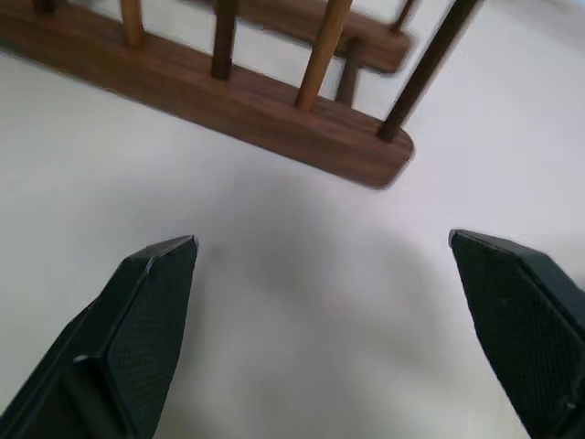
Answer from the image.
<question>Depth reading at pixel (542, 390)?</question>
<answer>65 millimetres</answer>
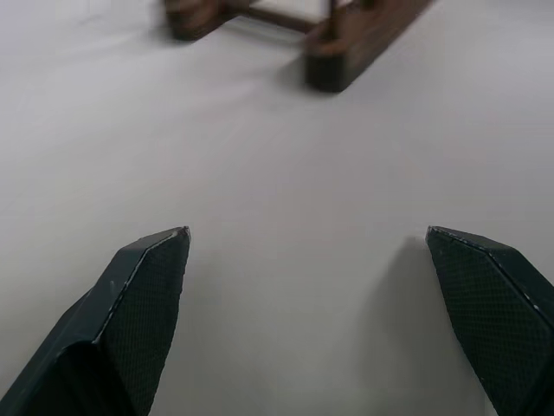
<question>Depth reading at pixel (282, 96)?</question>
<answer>167 millimetres</answer>
